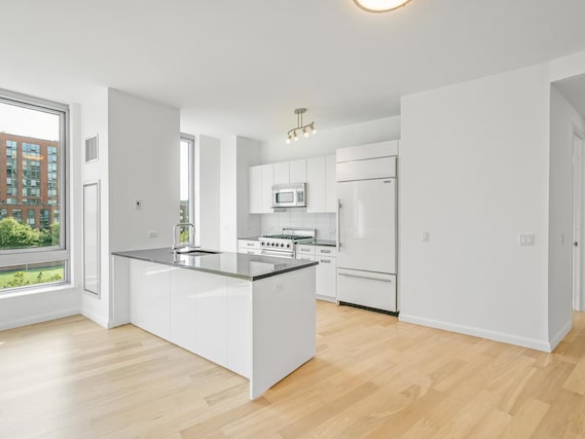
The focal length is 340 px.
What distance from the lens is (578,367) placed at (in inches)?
106

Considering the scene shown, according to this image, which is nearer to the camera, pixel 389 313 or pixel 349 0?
pixel 349 0

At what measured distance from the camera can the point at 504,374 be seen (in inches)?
102

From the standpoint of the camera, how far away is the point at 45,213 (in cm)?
422

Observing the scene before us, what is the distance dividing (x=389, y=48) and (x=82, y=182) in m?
3.88

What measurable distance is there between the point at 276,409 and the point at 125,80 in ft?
11.1

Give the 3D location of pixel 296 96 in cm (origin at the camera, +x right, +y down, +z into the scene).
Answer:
(5, -145, 395)

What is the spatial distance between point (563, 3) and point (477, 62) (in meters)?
0.86

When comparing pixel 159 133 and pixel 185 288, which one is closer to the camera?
pixel 185 288

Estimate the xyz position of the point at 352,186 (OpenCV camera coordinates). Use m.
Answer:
(0.79, -0.43, 4.43)

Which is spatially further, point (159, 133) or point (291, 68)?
point (159, 133)

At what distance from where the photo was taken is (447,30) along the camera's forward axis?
248 centimetres

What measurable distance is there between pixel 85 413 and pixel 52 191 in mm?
3129

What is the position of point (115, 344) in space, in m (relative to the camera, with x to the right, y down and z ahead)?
(-1.70, 1.21, 3.30)

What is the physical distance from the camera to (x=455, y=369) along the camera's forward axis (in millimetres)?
2674

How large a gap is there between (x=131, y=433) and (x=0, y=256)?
307cm

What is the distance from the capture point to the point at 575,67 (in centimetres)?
278

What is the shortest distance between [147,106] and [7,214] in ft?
6.48

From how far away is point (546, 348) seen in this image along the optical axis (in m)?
2.98

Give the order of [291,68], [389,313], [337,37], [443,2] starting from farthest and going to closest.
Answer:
[389,313]
[291,68]
[337,37]
[443,2]

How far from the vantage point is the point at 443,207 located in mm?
3557

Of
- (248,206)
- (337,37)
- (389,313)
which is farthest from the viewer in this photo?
(248,206)

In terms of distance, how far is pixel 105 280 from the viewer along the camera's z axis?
12.7 ft
